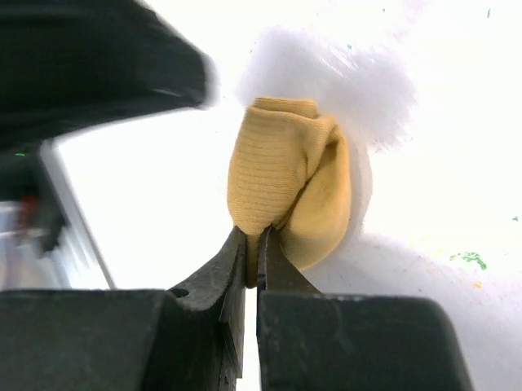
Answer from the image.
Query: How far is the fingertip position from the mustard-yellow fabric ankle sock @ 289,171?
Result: From the end effector fingertips to the mustard-yellow fabric ankle sock @ 289,171 it is 37 mm.
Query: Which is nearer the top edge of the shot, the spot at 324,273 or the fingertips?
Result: The fingertips are nearer the top of the shot than the spot at 324,273.
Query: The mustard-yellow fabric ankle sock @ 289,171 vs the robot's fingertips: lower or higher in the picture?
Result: In the picture, the mustard-yellow fabric ankle sock @ 289,171 appears higher than the robot's fingertips.
